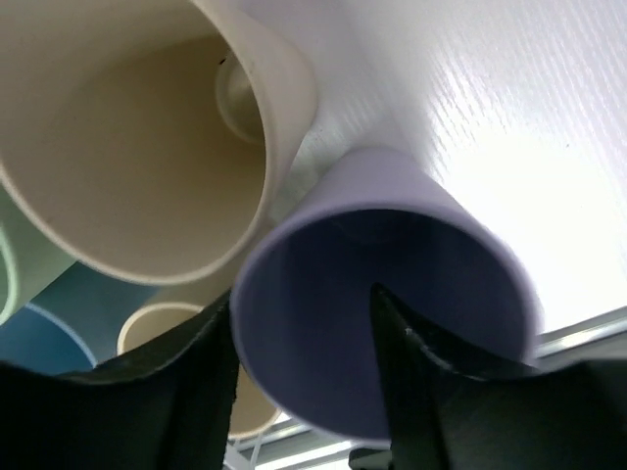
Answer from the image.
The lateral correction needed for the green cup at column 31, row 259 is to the left.
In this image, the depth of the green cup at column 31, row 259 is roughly 0.133 m.
